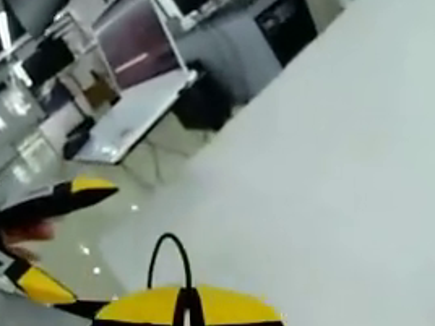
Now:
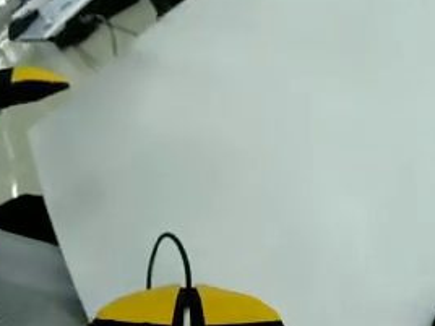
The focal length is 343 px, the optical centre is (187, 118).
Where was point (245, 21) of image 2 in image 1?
[284, 141]
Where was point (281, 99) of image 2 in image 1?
[324, 204]
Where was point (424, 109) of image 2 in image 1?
[429, 193]
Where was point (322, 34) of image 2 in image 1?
[348, 147]
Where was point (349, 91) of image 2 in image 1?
[374, 190]
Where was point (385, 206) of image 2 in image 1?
[408, 265]
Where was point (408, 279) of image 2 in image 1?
[430, 307]
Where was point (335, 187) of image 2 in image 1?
[372, 260]
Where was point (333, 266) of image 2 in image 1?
[378, 310]
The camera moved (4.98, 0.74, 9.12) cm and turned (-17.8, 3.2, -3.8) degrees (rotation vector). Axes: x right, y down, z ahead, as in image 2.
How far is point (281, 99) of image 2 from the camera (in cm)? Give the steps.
In image 1: (324, 204)
Lens distortion: too large to triangulate
Estimated depth ≈ 28.5 cm
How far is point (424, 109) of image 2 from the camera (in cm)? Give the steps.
In image 1: (429, 193)
Lens distortion: too large to triangulate
Estimated depth ≈ 20.1 cm
